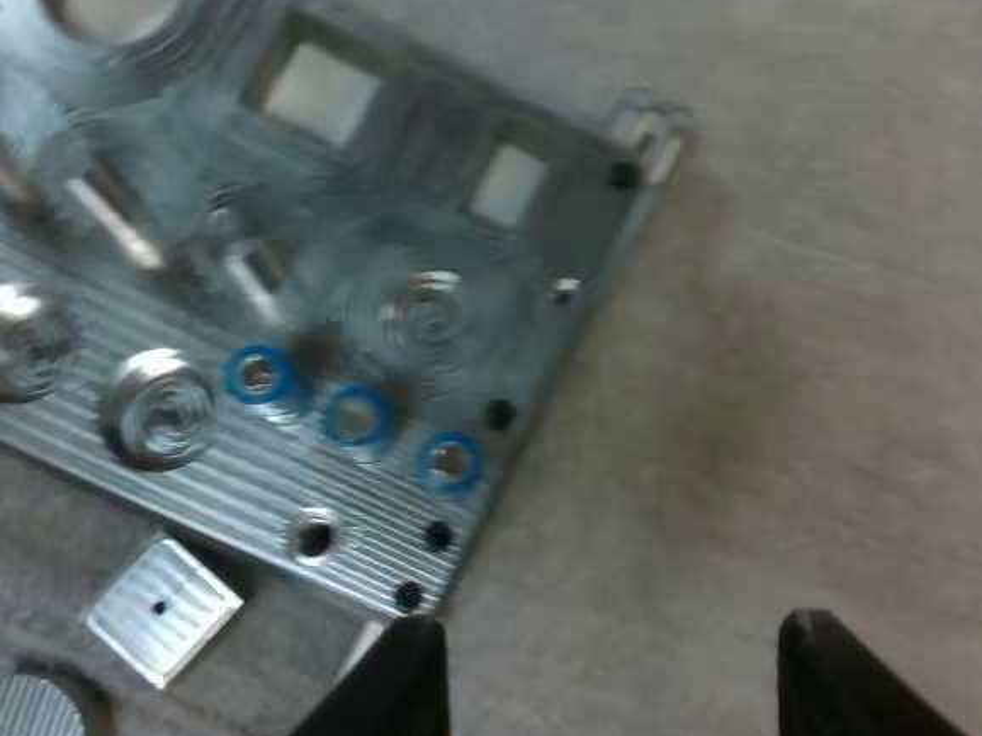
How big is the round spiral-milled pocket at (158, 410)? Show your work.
Physical span ≈ 3.9 cm
Edge pixels: (158, 351), (158, 469)
Span in pixels = 469 - 351 = 118 px
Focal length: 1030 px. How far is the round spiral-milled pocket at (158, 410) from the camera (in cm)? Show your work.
Depth = focal length × physical span / span in pixels = 1030 × 3.9 / 118 = 34.0 cm
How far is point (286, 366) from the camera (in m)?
0.346
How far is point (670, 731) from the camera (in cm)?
39.9
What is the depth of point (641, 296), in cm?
42.1
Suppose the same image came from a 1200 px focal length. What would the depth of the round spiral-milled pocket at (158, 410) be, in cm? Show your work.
Depth = focal length × physical span / span in pixels = 1200 × 3.9 / 118 = 39.7 cm
